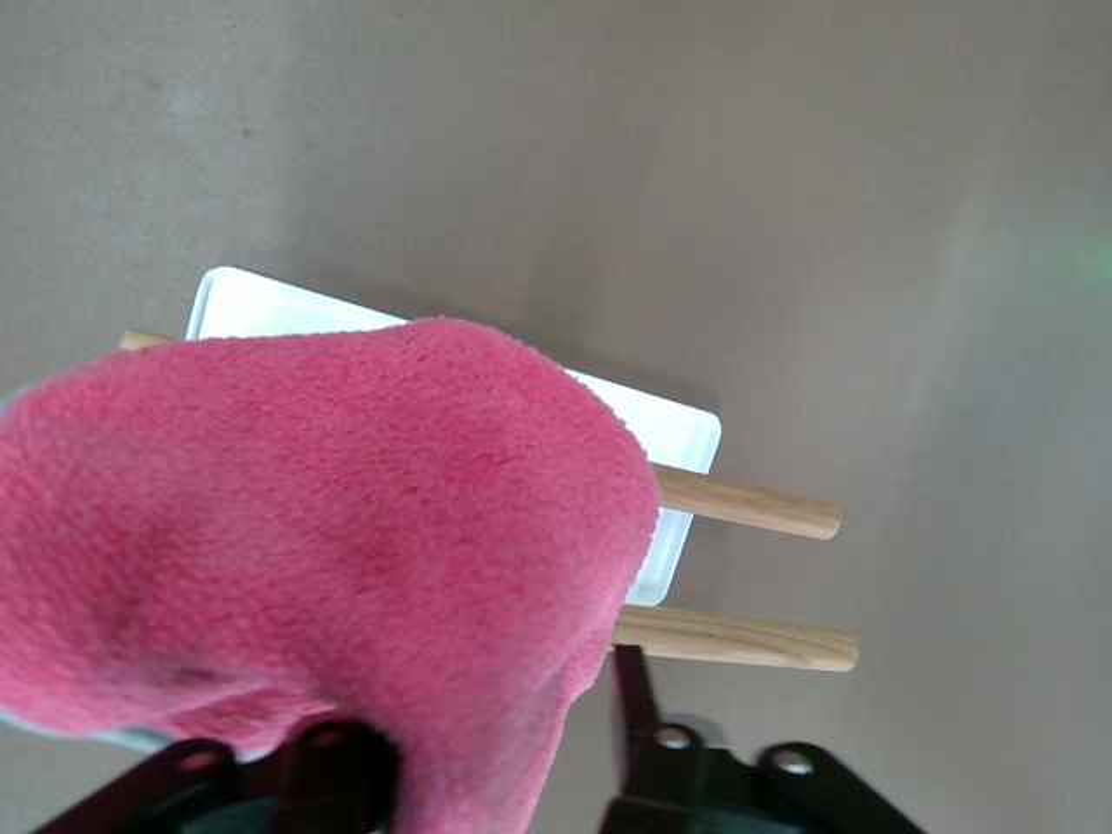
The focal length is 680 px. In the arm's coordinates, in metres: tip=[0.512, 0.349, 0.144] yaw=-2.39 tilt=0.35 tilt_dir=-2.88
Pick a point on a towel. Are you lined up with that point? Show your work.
Towel: pixel (388, 529)
Spot straight below the gripper: (519, 679)
Gap right in the image ≈ -0.029 m
Gap up in the image ≈ 0.056 m
Image right, in the arm's axes = (cos(yaw), sin(yaw)) = (cos(-2.39), sin(-2.39)) = (-0.731, -0.683)
Image up, in the arm's axes = (-sin(yaw), cos(yaw)) = (0.683, -0.731)
Move = gap right × image right + gap up × image up = -0.029 × (-0.731, -0.683) + 0.056 × (0.683, -0.731) = (0.059, -0.021) m
New position = tip + move = (0.512, 0.349) + (0.059, -0.021) = (0.571, 0.328) m
Length of the move = √(0.059² + (-0.021)²) = 0.063 m
Lined up (within 0.02 m)? 0.063 ≥ 0.02, so no
